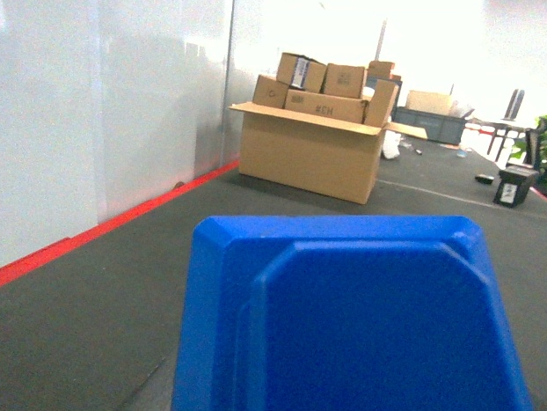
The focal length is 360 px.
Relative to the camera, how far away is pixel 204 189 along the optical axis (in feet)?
3.576

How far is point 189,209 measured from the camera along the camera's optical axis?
0.945 metres

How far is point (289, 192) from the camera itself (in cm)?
117.6

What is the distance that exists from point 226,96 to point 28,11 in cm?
72.4

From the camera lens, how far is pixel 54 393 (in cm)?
40.2

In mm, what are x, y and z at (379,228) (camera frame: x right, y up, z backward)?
(21, -5, -71)

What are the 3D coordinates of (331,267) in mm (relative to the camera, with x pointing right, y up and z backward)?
(9, -10, -57)

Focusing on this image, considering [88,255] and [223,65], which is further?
[223,65]

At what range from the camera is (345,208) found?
109.8cm

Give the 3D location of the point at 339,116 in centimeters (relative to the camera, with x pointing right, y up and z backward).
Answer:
(20.9, 27.9, -112.0)

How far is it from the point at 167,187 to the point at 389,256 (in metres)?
1.028

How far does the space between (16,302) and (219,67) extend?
88.8cm

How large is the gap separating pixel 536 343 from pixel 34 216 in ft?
3.005

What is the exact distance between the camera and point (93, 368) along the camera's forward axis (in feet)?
1.442

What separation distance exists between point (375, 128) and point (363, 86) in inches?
6.36

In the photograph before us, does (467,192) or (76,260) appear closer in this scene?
(76,260)

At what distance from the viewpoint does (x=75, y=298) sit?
0.556 metres

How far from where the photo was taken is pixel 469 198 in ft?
4.651

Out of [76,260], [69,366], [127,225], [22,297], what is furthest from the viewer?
[127,225]

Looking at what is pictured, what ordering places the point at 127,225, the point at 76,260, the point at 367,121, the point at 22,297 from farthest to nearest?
the point at 367,121
the point at 127,225
the point at 76,260
the point at 22,297

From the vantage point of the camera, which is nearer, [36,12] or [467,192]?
[36,12]

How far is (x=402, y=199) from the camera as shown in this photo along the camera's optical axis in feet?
4.197

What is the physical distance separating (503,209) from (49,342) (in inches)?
57.82
